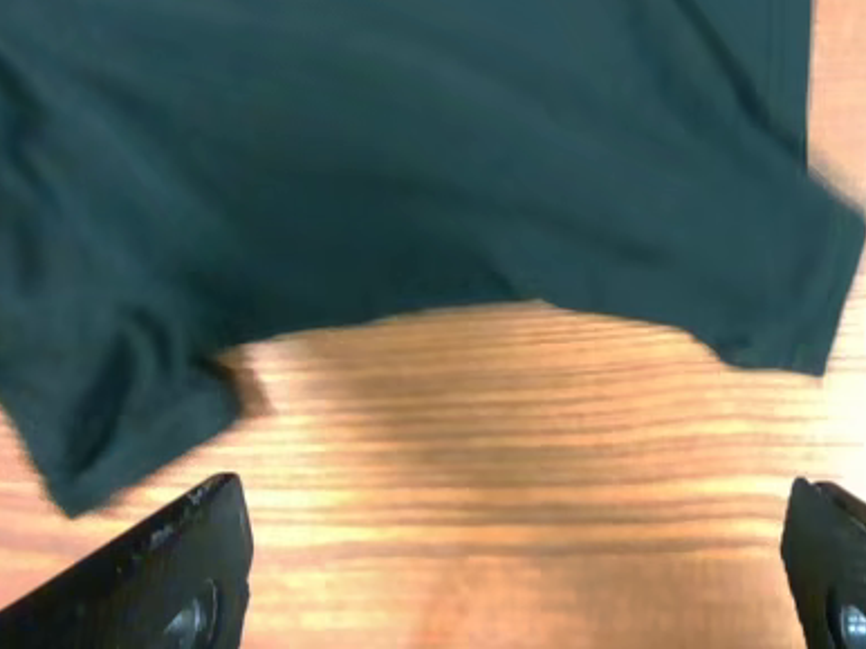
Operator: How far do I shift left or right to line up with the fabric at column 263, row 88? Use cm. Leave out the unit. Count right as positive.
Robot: -14.8
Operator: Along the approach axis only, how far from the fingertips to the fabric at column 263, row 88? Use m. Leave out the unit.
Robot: 0.317
